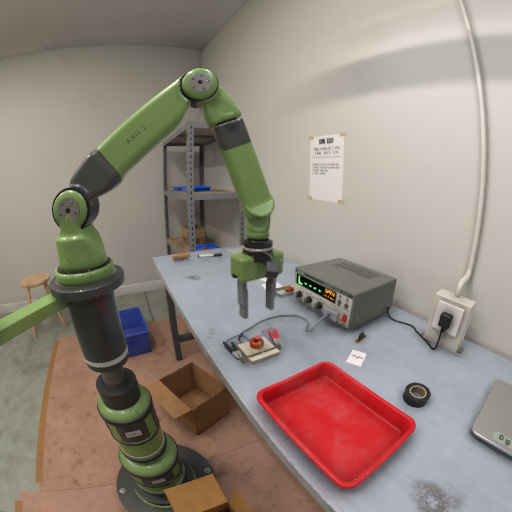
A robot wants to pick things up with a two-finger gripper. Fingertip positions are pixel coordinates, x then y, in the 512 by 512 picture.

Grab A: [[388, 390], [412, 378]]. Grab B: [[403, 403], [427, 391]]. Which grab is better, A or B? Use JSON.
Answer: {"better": "B", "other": "misses"}

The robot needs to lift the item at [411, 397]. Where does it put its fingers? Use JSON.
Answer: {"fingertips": [[400, 390], [431, 403]]}

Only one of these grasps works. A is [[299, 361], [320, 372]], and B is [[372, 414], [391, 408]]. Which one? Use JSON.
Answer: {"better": "B", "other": "finger_hits_object"}

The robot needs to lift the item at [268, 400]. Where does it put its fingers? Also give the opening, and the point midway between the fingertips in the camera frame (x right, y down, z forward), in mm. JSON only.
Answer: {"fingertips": [[284, 454], [306, 442]], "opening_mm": 45, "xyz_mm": [66, 320, 350]}

